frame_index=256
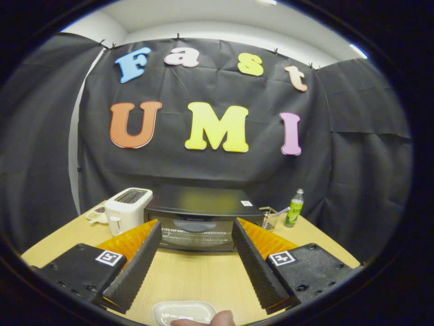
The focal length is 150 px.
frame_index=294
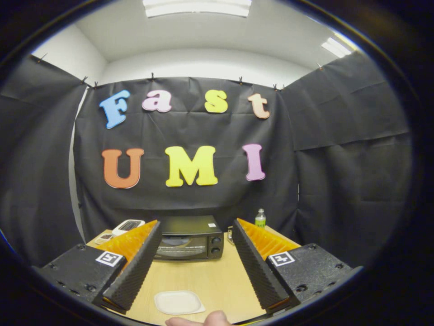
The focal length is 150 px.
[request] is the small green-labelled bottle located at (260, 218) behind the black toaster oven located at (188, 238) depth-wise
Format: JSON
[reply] {"answer": true}
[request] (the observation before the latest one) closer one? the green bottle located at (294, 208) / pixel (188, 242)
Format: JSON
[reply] {"answer": "pixel (188, 242)"}
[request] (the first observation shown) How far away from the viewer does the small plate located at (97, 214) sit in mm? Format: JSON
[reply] {"answer_mm": 411}
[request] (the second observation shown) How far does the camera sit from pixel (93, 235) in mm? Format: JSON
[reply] {"answer_mm": 620}
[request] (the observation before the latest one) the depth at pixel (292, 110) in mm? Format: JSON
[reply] {"answer_mm": 805}
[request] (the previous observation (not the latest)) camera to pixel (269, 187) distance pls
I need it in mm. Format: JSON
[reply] {"answer_mm": 798}
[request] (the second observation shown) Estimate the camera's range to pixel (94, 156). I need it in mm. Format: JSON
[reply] {"answer_mm": 734}
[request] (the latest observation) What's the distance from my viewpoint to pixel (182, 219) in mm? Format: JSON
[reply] {"answer_mm": 660}
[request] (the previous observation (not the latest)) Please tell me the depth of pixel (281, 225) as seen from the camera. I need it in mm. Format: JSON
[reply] {"answer_mm": 580}
